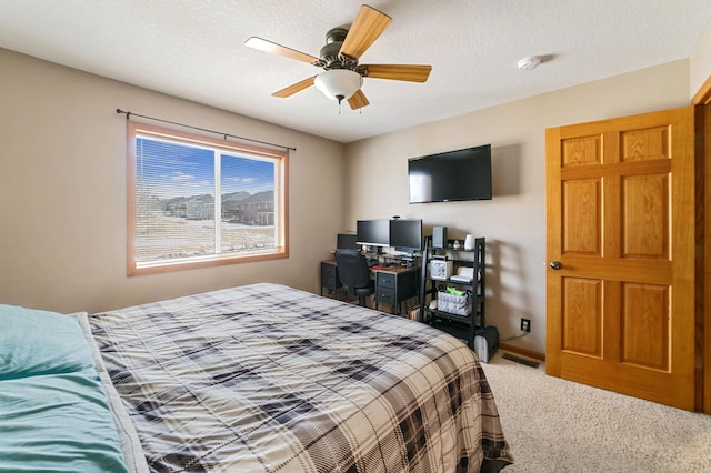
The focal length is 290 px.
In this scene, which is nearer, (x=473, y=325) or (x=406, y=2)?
(x=406, y=2)

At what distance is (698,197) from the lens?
6.57 feet

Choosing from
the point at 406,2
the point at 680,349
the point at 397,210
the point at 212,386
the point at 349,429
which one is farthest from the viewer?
the point at 397,210

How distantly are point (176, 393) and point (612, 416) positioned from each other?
2613mm

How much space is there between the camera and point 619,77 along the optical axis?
7.92 feet

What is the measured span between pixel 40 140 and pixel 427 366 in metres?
3.07

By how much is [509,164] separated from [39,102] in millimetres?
3999

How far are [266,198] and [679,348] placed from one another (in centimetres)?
398

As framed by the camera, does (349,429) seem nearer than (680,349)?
Yes

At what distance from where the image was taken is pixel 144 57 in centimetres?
213

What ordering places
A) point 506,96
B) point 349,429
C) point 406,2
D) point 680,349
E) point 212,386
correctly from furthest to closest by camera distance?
point 506,96, point 680,349, point 406,2, point 212,386, point 349,429

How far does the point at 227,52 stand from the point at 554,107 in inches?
111

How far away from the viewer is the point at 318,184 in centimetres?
416

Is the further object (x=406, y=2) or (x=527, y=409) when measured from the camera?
(x=527, y=409)

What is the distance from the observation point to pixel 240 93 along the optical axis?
2746mm

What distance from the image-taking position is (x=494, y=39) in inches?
76.0

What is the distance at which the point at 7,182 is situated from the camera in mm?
2059

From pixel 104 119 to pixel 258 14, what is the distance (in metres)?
1.71

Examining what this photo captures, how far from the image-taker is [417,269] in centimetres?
357

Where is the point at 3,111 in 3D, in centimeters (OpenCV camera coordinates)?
(-245, -87, 204)

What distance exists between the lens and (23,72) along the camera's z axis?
211 centimetres

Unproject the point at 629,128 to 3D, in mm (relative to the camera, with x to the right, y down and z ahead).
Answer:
(2027, -802, 2172)

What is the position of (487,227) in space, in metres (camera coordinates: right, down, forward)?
(1.41, -0.10, 3.14)
